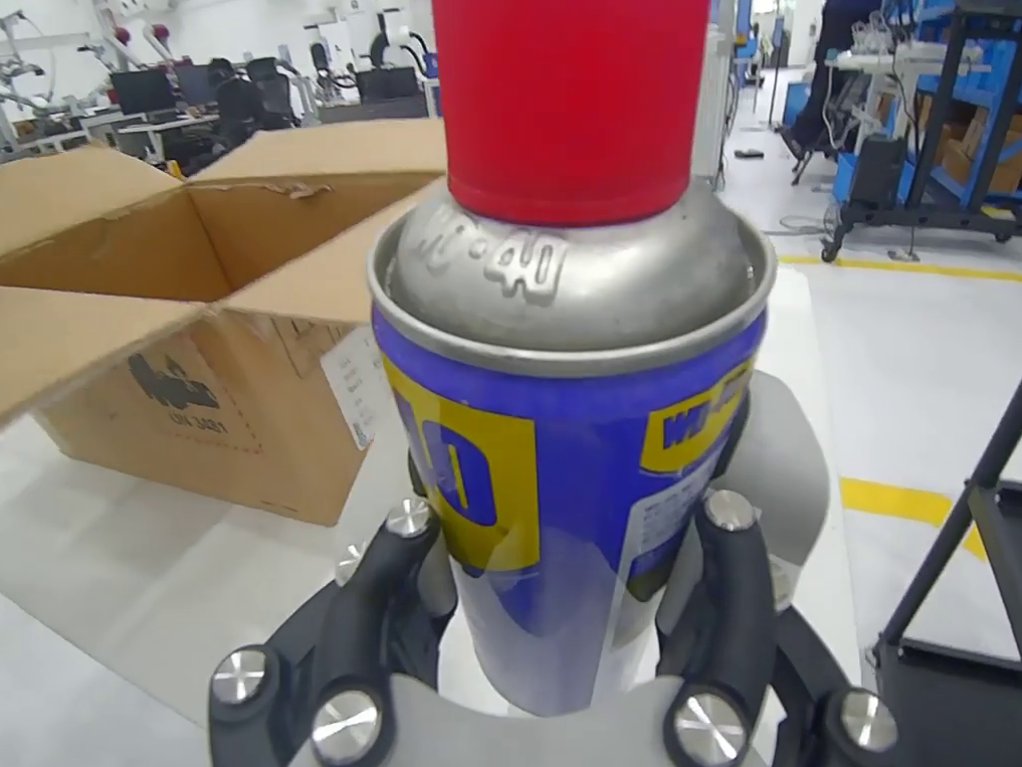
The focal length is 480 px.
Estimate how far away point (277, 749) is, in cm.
6.3
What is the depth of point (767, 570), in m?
0.077
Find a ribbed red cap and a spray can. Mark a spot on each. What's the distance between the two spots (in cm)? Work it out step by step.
Ribbed red cap: at (573, 39), depth: about 5.1 cm
Spray can: at (569, 308), depth: about 6.2 cm
Difference across the image: about 2.8 cm
Depth difference = 6.2 - 5.1 = 1.1 cm
Straight-line distance = sqrt(difference across the image^2 + depth difference^2) = sqrt(2.8^2 + 1.1^2) = 3.0 cm
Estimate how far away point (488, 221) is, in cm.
6.7
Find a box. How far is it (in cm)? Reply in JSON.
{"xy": [118, 345], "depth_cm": 17.9}
